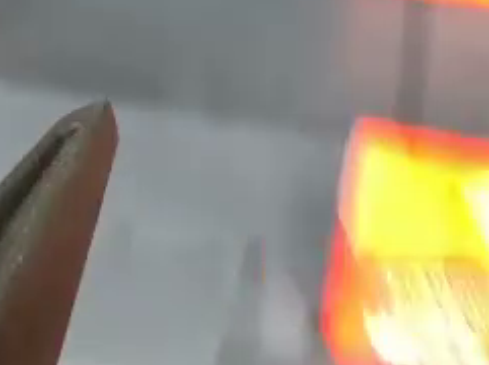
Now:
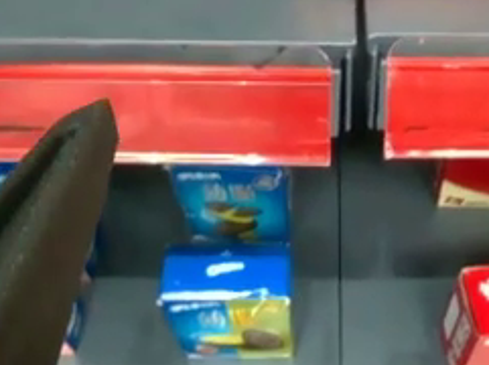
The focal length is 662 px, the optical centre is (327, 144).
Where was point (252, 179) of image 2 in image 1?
hidden
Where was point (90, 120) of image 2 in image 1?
on the gripper
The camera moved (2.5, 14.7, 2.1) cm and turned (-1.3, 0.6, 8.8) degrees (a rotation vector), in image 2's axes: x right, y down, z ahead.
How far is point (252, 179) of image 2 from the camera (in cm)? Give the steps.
In image 1: hidden, so can't triangulate
Depth ≈ 56.8 cm
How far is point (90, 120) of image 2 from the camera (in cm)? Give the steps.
In image 1: it moves with the camera, so can't triangulate
Depth ≈ 11.3 cm
